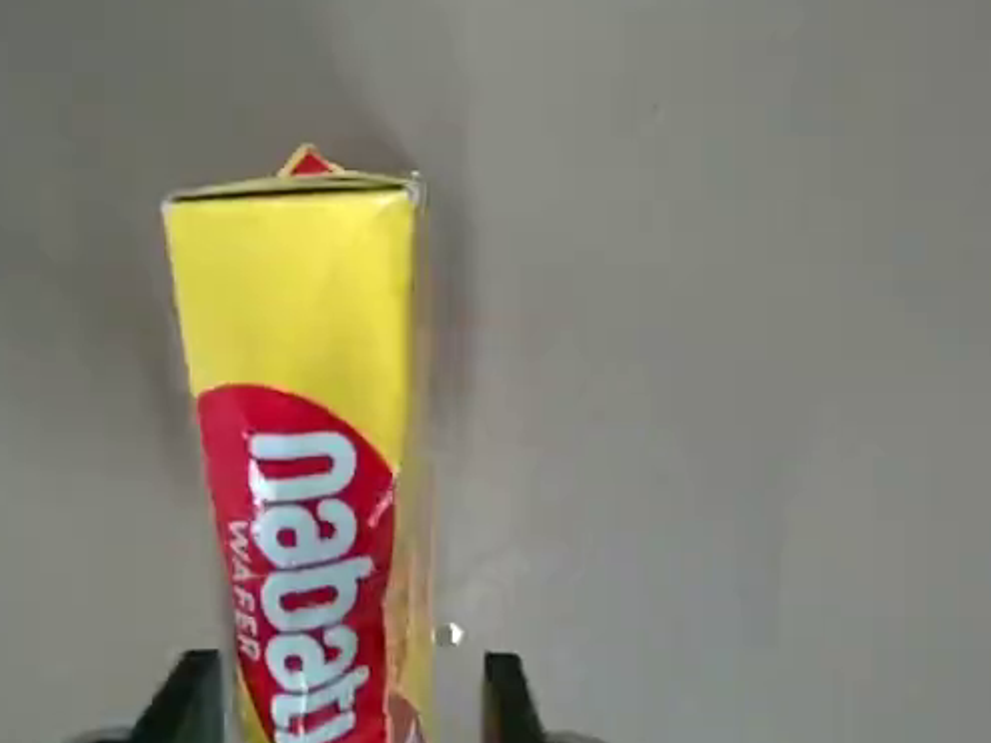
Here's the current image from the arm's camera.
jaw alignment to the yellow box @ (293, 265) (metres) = left: 0.01; up: 0.08
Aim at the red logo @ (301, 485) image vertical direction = up
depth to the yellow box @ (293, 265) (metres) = 0.11
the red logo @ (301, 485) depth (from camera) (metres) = 0.12
